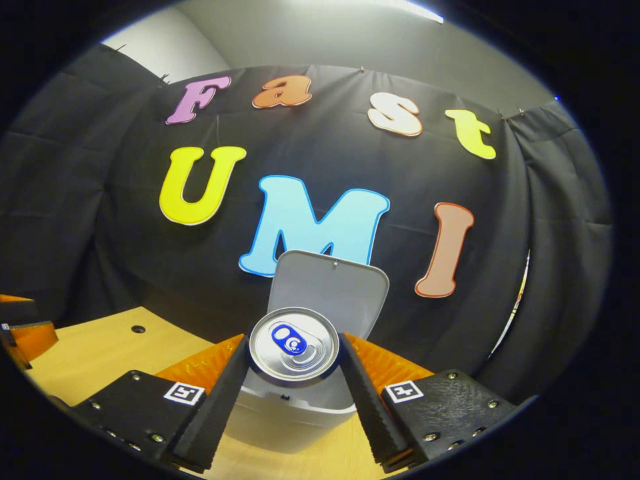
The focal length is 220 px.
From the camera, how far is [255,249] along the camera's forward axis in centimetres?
52.1

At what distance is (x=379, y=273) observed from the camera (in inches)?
12.42

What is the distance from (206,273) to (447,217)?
2.339 feet

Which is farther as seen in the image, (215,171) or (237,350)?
(215,171)

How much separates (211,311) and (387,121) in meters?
0.88

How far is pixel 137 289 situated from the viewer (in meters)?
0.57

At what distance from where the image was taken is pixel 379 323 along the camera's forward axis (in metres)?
0.54

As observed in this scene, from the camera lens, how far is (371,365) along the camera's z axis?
0.10m

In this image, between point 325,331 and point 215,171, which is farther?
point 215,171

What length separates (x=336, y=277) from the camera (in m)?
0.33

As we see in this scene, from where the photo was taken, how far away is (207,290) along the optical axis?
55.7 cm

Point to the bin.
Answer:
[291,417]

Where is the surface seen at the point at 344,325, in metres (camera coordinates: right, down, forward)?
(0.046, 0.166, 0.336)

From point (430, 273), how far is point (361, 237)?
0.23m

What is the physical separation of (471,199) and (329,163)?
1.471ft

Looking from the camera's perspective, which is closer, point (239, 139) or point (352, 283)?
point (352, 283)

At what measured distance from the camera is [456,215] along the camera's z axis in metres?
0.51

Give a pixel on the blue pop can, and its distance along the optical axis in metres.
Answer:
(294, 345), 0.121 metres

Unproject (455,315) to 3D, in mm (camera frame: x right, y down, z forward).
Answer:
(439, 259, 534)
